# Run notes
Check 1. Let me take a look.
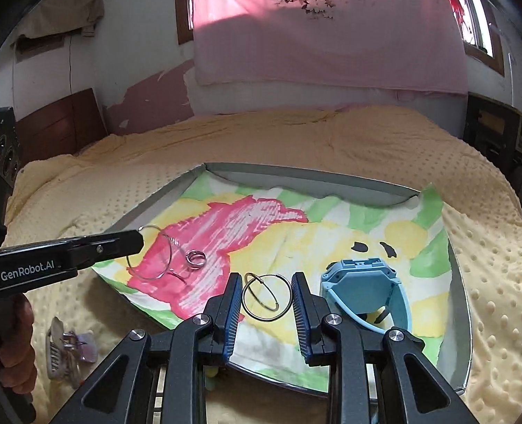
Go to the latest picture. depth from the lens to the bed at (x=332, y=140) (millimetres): 628
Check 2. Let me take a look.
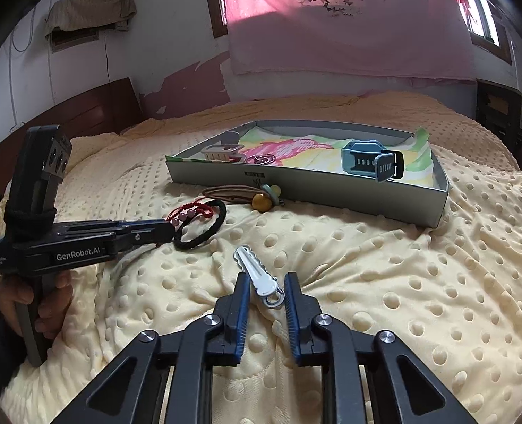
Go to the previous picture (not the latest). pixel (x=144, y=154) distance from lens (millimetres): 802
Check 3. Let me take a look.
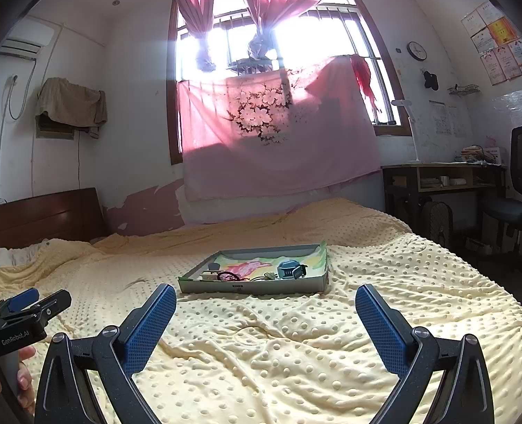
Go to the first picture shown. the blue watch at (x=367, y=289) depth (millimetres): 117
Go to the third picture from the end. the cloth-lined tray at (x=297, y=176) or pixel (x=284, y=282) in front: pixel (x=284, y=282)
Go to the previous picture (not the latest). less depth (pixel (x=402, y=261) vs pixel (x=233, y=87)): pixel (x=402, y=261)
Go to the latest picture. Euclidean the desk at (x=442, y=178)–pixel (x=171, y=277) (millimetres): 1440
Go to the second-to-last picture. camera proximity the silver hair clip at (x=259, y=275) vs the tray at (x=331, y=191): silver hair clip
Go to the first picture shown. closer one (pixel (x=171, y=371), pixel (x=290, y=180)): pixel (x=171, y=371)
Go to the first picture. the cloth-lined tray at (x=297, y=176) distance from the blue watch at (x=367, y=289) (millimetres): 207
